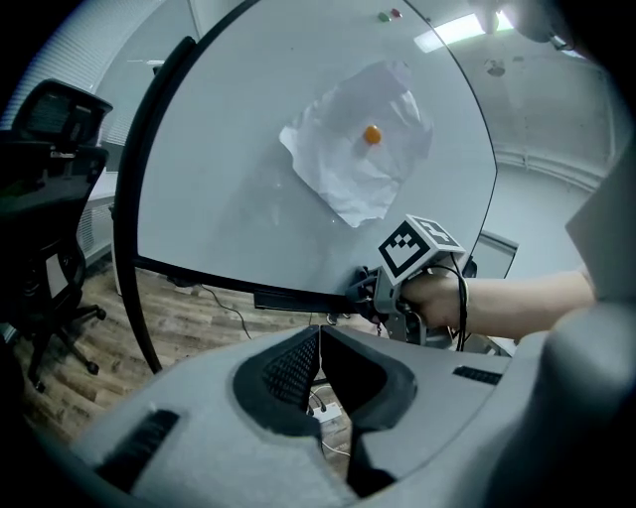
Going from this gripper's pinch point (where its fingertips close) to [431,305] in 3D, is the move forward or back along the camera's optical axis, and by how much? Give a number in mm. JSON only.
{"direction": "forward", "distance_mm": 35}

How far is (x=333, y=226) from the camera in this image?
24.1 cm

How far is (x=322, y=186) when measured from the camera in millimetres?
200

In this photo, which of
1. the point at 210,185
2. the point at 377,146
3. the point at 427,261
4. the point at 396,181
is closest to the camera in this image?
the point at 427,261

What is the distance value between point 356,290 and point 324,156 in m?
0.209

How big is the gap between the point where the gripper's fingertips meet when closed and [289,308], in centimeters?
16.1

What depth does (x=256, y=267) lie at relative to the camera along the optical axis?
22.0 cm

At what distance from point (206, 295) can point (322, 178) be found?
1411 millimetres

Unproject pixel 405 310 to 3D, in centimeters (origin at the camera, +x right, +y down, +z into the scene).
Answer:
(10.5, 6.6, 15.8)

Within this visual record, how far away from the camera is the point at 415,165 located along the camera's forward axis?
25.0cm

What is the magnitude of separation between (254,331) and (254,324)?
0.227 feet

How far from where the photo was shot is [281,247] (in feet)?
0.732

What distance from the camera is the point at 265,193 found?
0.185 metres

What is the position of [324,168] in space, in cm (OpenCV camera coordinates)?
(0.9, -12.2, 19.3)

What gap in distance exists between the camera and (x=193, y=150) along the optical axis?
0.128m

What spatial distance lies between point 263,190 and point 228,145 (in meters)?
0.074

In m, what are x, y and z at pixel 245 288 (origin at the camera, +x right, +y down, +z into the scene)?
(-0.117, 0.055, 0.227)

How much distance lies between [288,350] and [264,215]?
172 mm

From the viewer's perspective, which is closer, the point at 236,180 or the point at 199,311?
the point at 236,180

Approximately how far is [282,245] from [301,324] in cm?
129.2

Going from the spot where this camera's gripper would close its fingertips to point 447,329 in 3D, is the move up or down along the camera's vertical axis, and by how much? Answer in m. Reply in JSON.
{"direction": "down", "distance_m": 0.046}

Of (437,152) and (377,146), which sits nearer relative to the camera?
(377,146)

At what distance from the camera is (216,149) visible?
13.9 cm

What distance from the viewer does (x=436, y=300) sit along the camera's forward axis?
141 millimetres

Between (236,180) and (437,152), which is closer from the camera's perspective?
(236,180)

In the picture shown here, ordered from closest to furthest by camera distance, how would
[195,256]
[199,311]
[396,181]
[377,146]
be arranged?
1. [195,256]
2. [377,146]
3. [396,181]
4. [199,311]

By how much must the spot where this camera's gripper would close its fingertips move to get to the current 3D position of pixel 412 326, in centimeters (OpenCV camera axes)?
(10.9, 3.6, 4.6)
